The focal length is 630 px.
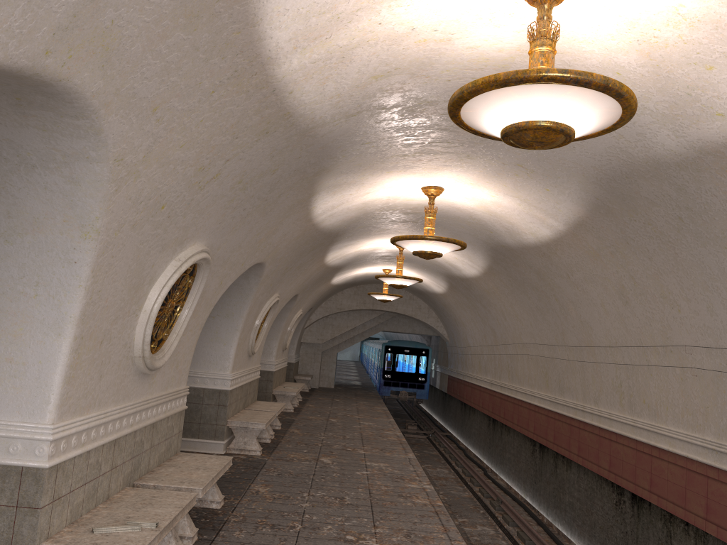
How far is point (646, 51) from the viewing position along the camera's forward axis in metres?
4.04

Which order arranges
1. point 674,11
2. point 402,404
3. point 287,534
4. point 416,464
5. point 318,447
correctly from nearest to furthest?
point 674,11 < point 287,534 < point 416,464 < point 318,447 < point 402,404

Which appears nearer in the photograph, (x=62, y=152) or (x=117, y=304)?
(x=62, y=152)

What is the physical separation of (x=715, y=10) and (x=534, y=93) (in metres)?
1.25

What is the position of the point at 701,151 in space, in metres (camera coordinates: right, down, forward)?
(2.56, -0.92, 4.77)

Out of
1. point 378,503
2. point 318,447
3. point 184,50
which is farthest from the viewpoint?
point 318,447

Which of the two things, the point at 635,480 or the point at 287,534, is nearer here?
the point at 287,534

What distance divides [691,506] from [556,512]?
4617mm

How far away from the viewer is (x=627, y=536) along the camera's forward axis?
831 cm

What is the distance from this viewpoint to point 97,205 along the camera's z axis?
3.54 metres

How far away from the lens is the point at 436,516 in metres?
7.22

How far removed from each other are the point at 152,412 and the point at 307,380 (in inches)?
643

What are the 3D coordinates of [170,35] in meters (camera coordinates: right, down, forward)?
(-0.88, -1.08, 2.87)

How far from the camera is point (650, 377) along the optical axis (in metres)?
7.72

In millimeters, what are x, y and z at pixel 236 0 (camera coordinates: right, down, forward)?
(-598, -1278, 2955)

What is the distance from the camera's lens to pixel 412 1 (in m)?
3.64

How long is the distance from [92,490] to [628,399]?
6663 mm

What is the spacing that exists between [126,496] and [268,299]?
244 inches

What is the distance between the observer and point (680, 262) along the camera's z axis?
620 cm

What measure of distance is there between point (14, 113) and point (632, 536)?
8.44 metres

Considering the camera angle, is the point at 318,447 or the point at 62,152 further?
the point at 318,447

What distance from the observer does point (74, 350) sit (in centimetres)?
400

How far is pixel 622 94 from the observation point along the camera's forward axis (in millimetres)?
3125
